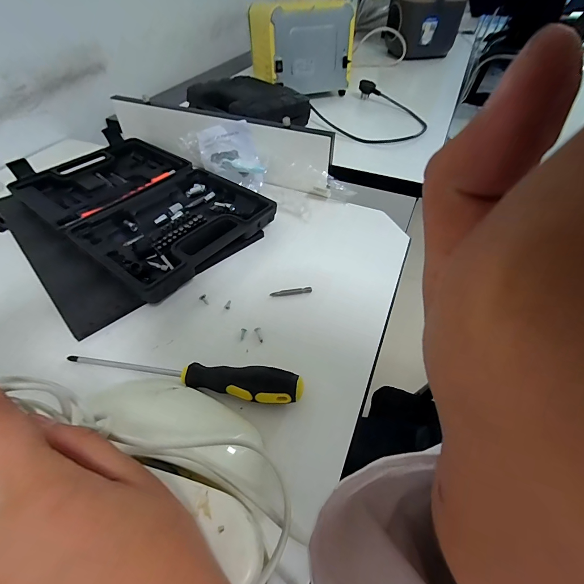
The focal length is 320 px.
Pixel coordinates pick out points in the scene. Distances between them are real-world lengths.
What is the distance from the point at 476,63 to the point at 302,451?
1.912 meters

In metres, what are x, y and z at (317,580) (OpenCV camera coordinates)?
(0.011, 0.121, 0.134)

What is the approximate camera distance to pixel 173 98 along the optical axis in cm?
85.4

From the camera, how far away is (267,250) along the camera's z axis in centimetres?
42.6

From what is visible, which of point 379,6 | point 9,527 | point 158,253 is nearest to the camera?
point 9,527

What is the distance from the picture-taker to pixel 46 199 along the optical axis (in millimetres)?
434

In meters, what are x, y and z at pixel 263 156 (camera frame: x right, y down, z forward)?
(-0.043, -0.208, 0.490)

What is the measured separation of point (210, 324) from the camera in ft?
1.112

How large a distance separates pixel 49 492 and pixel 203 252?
0.279 meters

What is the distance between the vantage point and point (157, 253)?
0.364 m

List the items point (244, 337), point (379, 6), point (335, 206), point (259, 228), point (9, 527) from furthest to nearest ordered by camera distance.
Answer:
point (379, 6), point (335, 206), point (259, 228), point (244, 337), point (9, 527)

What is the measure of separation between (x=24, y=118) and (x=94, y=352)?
0.531 metres

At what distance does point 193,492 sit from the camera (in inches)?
6.85

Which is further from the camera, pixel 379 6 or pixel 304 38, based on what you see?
pixel 379 6

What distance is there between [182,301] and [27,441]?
0.243 metres

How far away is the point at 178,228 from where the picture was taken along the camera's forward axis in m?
0.389

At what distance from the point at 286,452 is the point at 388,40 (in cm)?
126.7

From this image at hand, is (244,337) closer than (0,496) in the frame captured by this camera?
No

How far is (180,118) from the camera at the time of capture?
1.702ft

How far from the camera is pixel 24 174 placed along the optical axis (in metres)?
0.467

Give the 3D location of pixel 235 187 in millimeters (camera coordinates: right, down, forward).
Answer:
(-81, -150, 459)

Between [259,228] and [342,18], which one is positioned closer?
[259,228]

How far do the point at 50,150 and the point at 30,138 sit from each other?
36 mm
